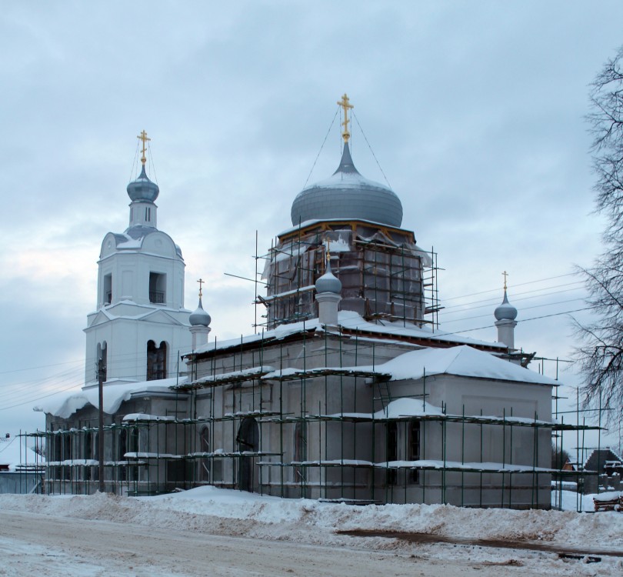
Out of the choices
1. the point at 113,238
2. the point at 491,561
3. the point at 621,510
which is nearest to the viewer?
the point at 491,561

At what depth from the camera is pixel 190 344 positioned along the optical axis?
48.9 meters

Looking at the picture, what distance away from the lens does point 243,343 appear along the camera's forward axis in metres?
32.2

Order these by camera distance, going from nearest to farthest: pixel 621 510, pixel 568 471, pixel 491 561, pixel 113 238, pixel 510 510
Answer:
pixel 491 561 → pixel 510 510 → pixel 621 510 → pixel 568 471 → pixel 113 238

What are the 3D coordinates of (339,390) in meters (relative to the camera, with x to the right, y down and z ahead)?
(0.87, 3.17, 28.95)

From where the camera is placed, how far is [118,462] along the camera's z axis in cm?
3462

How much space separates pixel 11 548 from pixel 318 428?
14810 millimetres

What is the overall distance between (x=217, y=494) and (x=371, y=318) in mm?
8228

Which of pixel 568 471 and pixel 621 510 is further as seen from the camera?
pixel 568 471

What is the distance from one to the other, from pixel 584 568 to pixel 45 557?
25.2 ft

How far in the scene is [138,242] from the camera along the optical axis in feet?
163

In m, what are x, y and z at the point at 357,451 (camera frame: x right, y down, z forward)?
(1.42, 5.09, 28.95)

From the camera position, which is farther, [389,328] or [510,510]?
[389,328]

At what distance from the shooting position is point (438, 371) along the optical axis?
2717cm

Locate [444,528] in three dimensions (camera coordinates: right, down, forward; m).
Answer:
(2.66, 4.77, 18.53)

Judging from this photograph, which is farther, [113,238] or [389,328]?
[113,238]

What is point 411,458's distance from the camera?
91.5 feet

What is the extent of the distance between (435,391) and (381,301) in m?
6.82

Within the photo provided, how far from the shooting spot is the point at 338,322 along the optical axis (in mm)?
30750

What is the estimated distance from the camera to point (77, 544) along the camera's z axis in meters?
16.3

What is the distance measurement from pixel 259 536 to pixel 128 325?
3019cm

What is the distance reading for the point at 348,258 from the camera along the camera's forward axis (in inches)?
1331

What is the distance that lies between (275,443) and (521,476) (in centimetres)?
793
